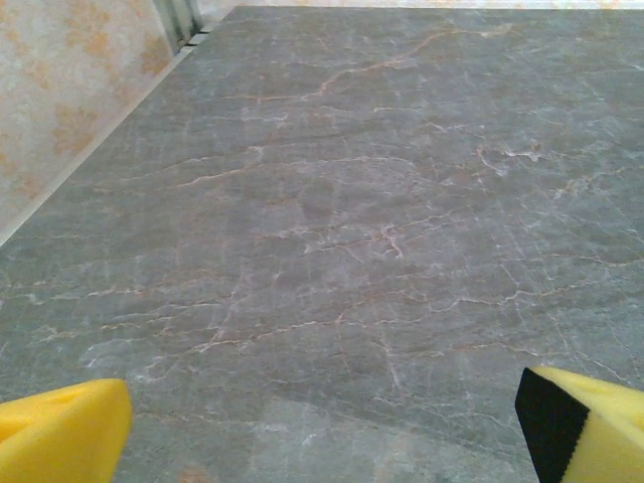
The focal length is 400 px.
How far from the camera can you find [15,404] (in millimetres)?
79

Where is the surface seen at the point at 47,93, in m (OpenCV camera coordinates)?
(-0.228, -0.126, 0.331)

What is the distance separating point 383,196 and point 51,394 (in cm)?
18.5

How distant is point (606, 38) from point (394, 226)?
268mm

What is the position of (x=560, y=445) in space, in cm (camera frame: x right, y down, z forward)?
(4.8, 4.0, 7.7)

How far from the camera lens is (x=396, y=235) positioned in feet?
0.693

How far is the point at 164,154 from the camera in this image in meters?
0.278

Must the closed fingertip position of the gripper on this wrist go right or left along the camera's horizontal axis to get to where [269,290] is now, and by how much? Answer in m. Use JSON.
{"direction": "left", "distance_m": 0.025}

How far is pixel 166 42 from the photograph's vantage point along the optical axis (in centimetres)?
45.6

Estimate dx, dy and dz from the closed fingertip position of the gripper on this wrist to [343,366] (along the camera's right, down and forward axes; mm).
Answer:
(10, 19, 76)

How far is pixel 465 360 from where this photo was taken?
0.166m

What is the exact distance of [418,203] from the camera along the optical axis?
22.4cm

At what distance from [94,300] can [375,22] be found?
343 millimetres

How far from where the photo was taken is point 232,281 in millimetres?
204

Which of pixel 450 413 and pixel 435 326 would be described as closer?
pixel 450 413

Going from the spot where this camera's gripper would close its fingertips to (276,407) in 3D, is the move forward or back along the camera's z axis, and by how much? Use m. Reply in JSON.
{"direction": "forward", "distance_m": 0.068}

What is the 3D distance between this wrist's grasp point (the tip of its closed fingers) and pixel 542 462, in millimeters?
50

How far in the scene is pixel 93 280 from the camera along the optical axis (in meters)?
0.213

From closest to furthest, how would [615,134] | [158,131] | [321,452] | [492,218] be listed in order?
[321,452] < [492,218] < [615,134] < [158,131]

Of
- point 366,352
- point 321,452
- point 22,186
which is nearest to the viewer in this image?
point 321,452

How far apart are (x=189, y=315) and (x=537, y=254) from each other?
0.572 ft

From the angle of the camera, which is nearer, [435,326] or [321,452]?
[321,452]

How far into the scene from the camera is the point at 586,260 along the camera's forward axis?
0.190 meters

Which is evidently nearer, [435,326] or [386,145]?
[435,326]

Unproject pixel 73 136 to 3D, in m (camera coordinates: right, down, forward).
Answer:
(-0.224, -0.098, 0.361)

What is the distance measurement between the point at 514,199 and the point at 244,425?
180 millimetres
